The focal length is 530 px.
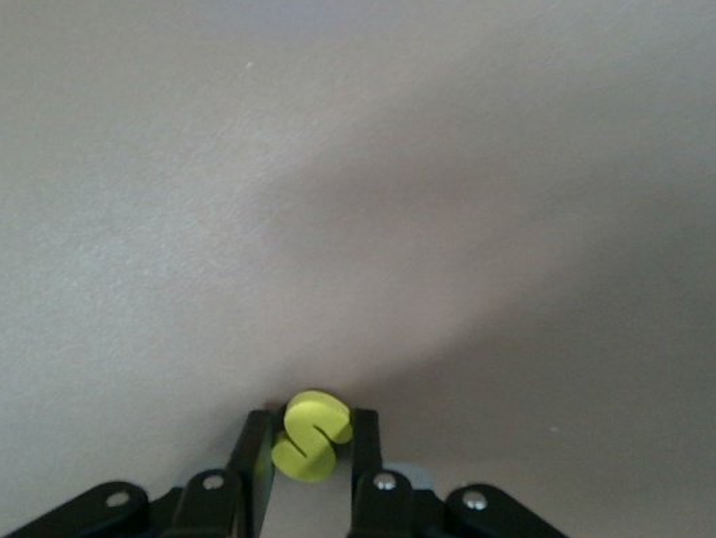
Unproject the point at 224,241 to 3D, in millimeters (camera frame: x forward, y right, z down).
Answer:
(159, -41, -9)

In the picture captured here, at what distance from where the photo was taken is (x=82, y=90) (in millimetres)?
156

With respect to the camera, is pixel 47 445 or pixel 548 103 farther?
pixel 47 445

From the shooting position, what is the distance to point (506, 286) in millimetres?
157

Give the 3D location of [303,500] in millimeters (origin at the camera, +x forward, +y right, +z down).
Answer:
(169, -17, 73)

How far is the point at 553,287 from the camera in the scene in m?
0.156

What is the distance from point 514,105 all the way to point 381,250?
0.186 feet

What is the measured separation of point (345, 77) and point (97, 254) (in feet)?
0.306

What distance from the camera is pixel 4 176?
0.160 meters

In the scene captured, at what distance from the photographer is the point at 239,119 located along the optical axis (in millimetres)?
154

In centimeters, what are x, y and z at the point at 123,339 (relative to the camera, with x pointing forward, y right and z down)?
(16.5, -7.4, 2.2)

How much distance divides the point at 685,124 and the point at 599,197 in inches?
1.22

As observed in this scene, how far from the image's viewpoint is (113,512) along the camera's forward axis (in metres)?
0.106

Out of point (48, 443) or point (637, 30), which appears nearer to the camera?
point (637, 30)

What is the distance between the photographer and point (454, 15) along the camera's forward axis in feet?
0.485

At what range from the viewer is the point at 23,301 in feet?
0.542

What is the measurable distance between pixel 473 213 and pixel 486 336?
0.037m

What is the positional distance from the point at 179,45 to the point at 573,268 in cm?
13.3

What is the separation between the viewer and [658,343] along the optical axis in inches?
6.19

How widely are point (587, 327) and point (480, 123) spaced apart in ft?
0.222
